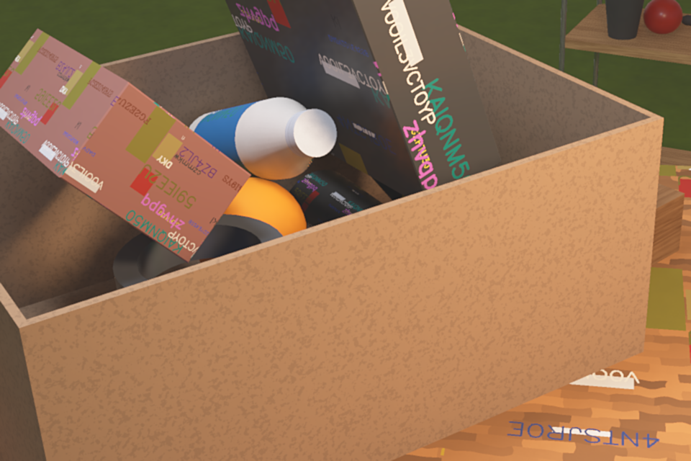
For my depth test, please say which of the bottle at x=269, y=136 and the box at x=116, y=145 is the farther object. the bottle
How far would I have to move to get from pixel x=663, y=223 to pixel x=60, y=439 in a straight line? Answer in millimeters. 495mm
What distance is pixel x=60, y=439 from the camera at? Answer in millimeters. 604mm
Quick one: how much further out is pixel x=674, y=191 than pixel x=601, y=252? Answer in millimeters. 158mm
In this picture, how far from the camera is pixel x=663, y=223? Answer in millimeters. 908mm
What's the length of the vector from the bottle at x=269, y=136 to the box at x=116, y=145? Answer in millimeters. 136mm
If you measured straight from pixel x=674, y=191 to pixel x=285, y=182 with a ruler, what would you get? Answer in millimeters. 300mm
